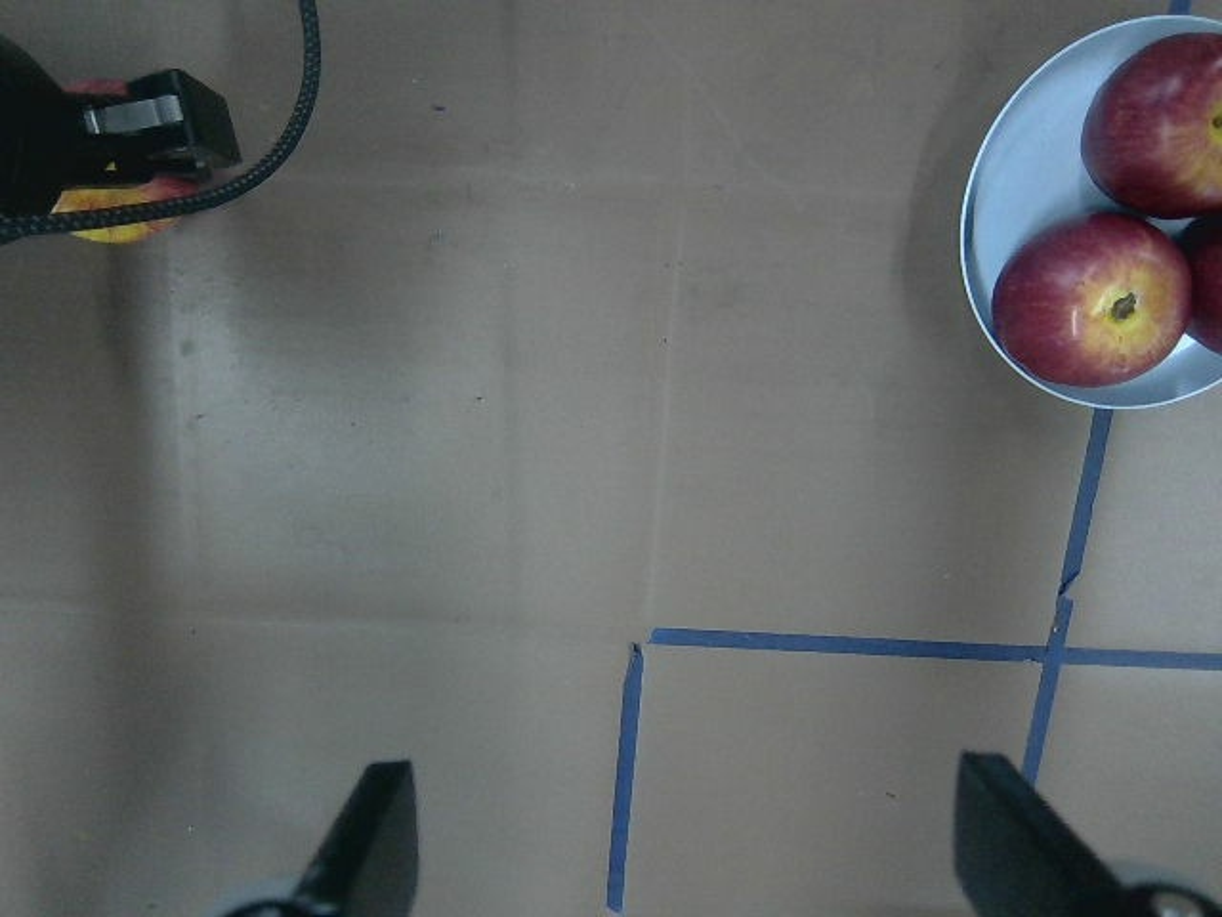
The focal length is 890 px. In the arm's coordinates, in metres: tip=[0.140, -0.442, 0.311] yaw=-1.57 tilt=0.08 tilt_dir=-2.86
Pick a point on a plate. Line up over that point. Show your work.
Plate: at (1028, 182)
Where the gripper would land: (628, 463)
Offset right in the picture ~ 0.196 m
Offset up in the picture ~ 0.138 m
Picture right, in the arm's axes = (cos(yaw), sin(yaw)) = (cos(-1.57), sin(-1.57)) = (0.001, -1.000)
Picture up, in the arm's axes = (-sin(yaw), cos(yaw)) = (1.000, 0.001)
Move = offset right * picture right + offset up * picture up = 0.196 * (0.001, -1.000) + 0.138 * (1.000, 0.001) = (0.138, -0.196) m
Goal = tip + move = (0.140, -0.442) + (0.138, -0.196) = (0.278, -0.638) m
Length of the move = sqrt(0.138**2 + (-0.196)**2) = 0.240 m
Lined up before moving (within 0.02 m)? 0.240 >= 0.02, so no
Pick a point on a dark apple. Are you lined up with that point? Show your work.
Dark apple: at (1093, 300)
Where the gripper would land: (628, 463)
Offset right in the picture ~ 0.200 m
Offset up in the picture ~ 0.082 m
Picture right, in the arm's axes = (cos(yaw), sin(yaw)) = (cos(-1.57), sin(-1.57)) = (0.001, -1.000)
Picture up, in the arm's axes = (-sin(yaw), cos(yaw)) = (1.000, 0.001)
Move = offset right * picture right + offset up * picture up = 0.200 * (0.001, -1.000) + 0.082 * (1.000, 0.001) = (0.082, -0.200) m
Goal = tip + move = (0.140, -0.442) + (0.082, -0.200) = (0.222, -0.642) m
Length of the move = sqrt(0.082**2 + (-0.200)**2) = 0.216 m
Lined up (within 0.02 m)? 0.216 >= 0.02, so no
